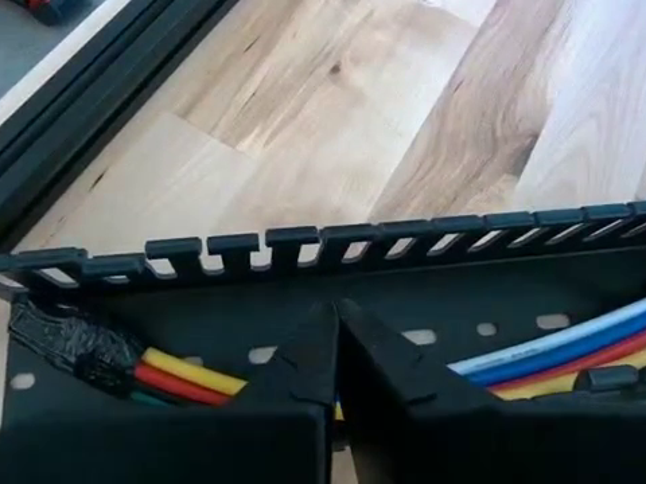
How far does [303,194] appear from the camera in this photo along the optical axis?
154 millimetres

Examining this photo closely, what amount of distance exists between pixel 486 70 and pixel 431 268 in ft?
0.312

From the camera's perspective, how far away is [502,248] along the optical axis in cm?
14.0

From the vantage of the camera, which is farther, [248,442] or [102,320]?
[102,320]

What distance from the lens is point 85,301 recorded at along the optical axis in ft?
0.413

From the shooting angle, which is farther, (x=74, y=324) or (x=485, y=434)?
(x=74, y=324)

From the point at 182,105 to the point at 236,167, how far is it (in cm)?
3.2

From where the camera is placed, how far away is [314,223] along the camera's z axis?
15.1 centimetres

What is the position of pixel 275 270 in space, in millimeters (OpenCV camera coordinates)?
(-15, 9, 132)

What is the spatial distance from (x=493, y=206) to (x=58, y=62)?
16.8 cm

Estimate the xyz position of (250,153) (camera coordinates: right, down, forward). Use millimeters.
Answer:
(-26, -32, 157)

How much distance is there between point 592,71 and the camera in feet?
0.634

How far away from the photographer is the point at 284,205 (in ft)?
0.499

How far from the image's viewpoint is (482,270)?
14.9 cm

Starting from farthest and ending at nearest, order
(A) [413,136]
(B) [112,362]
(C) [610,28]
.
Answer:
(C) [610,28] > (A) [413,136] > (B) [112,362]

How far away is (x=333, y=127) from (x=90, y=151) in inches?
3.39

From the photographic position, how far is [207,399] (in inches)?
4.70

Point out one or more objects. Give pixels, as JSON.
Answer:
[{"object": "cables", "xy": [567, 352]}]
